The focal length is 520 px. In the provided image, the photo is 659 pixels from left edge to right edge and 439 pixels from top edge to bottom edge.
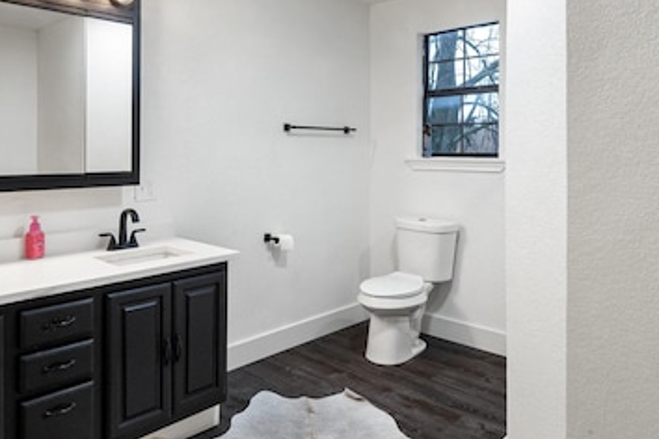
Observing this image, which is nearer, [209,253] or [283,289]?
[209,253]

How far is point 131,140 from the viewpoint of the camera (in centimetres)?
246

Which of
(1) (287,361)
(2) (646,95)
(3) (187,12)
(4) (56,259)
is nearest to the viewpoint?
(2) (646,95)

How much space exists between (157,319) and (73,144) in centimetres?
88

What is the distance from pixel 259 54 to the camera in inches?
122

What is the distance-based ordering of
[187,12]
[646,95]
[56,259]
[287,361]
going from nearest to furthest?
1. [646,95]
2. [56,259]
3. [187,12]
4. [287,361]

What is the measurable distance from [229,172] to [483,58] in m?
1.84

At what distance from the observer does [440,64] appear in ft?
12.1

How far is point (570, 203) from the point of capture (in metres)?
1.70

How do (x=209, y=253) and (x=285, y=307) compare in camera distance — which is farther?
(x=285, y=307)

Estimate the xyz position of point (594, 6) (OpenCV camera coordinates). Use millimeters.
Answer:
(791, -649, 1595)

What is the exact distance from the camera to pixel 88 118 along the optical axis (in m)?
2.31

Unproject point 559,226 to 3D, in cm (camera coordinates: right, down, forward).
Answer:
(73, 1, 176)

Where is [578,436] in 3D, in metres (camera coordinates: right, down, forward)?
(0.76, 0.66, 1.78)

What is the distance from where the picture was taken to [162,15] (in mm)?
2583

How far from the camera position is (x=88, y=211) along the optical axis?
2.41m

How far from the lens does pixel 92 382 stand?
2.00 meters

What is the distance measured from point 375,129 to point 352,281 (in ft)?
3.79

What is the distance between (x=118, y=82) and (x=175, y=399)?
4.81 feet

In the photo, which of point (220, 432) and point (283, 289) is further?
point (283, 289)

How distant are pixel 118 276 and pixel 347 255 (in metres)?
2.11

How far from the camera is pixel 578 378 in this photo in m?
1.76

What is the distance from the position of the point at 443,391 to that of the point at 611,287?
4.96ft
